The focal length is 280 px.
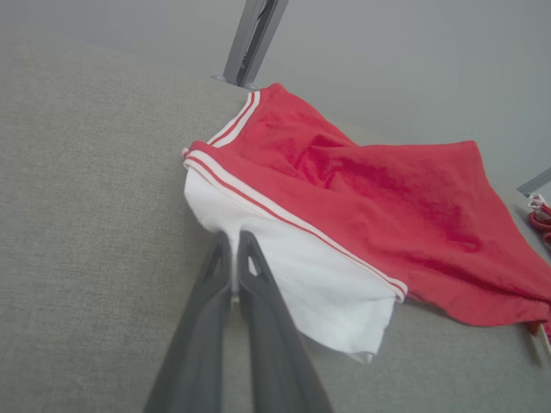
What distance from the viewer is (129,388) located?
0.391ft

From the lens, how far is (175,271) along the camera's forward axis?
0.524ft

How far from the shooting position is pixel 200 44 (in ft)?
1.85

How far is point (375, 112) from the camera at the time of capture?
749 mm

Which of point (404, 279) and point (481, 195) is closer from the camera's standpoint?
point (404, 279)

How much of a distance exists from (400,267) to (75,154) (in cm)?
26.1

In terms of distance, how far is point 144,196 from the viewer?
0.18m

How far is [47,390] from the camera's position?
0.343 ft

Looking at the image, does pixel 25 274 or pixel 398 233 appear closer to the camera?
pixel 25 274

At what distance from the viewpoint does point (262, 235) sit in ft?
0.45

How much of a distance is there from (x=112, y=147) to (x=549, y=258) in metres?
0.55

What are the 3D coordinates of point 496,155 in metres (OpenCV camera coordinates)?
(0.653, -0.150, 0.903)

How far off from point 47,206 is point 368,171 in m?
0.25

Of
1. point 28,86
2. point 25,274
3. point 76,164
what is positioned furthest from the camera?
point 28,86

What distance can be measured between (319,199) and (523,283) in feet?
0.71

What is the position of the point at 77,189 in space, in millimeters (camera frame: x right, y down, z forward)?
(-125, -11, 164)

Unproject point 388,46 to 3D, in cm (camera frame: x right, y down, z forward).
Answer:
(23.5, -33.5, 62.7)

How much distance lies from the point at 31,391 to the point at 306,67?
0.68 m

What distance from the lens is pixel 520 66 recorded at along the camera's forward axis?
691 mm

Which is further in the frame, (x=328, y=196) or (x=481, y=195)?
(x=481, y=195)

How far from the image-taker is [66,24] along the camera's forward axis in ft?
1.61

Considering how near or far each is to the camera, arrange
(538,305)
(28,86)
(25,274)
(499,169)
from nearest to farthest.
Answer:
(25,274), (28,86), (538,305), (499,169)

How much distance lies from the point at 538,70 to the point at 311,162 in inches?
30.35
